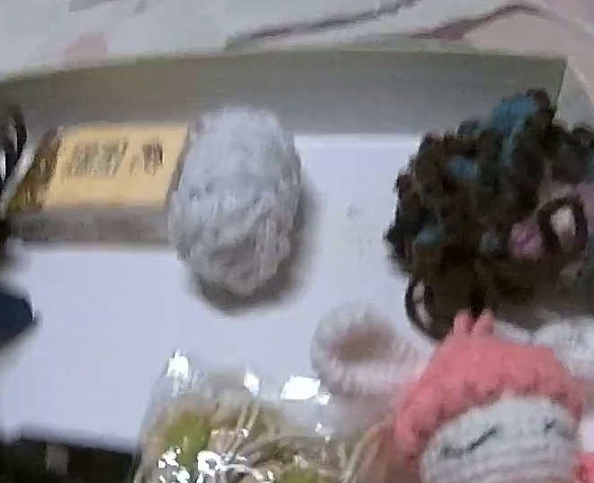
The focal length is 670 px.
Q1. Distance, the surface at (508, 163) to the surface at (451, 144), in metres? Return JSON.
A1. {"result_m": 0.028}

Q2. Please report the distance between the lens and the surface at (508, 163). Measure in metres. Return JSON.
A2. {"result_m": 0.219}

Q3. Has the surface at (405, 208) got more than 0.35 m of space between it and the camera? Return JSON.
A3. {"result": false}

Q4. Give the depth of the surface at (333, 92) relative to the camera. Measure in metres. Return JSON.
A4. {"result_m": 0.302}

